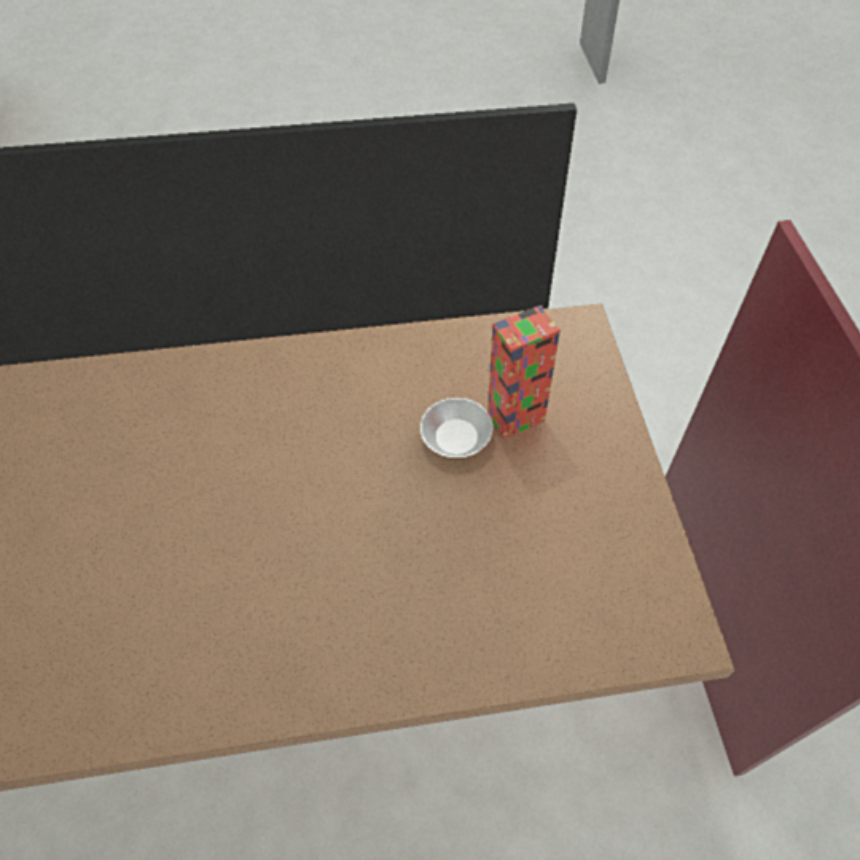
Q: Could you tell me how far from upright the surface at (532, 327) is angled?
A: 90°
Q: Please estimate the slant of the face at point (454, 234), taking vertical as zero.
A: 0°
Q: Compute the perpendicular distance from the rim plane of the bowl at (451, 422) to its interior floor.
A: 0.9 inches
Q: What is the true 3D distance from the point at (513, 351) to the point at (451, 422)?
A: 7.6 inches
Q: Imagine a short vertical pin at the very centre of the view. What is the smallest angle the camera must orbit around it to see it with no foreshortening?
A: 55°
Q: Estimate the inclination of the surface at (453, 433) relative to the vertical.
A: 90°
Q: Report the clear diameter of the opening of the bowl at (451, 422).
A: 3.7 inches
